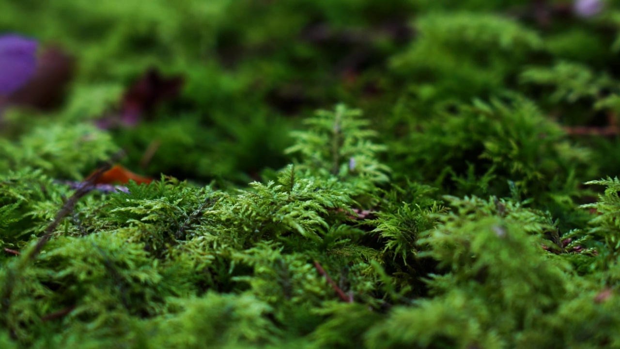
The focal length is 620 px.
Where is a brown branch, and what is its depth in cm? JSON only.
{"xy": [72, 203], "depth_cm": 14.7}
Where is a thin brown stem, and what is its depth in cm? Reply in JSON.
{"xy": [333, 284], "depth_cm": 13.3}
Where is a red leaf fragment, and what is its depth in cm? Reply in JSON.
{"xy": [143, 99], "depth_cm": 24.0}
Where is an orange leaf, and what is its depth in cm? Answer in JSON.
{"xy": [121, 176], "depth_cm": 18.4}
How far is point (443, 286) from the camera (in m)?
0.13
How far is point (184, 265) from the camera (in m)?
0.13
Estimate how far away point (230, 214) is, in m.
0.14
